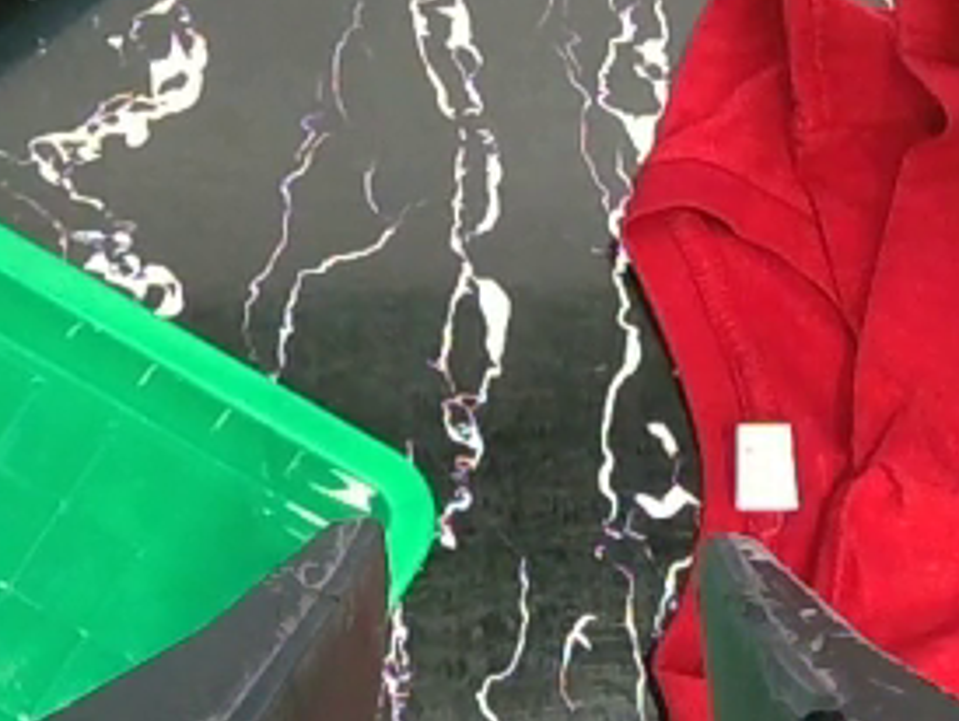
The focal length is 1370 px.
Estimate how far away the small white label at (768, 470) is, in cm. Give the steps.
Real size ≈ 2.6 cm
Endpoints: (768, 425), (768, 512)
Size in the image = 512 − 425 = 87 px
Distance from the camera = focal length × real size ÷ size in the image = 1370 × 2.6 ÷ 87 = 40.9 cm
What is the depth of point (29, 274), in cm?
34.3
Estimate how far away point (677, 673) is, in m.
0.396
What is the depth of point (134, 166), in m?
0.418
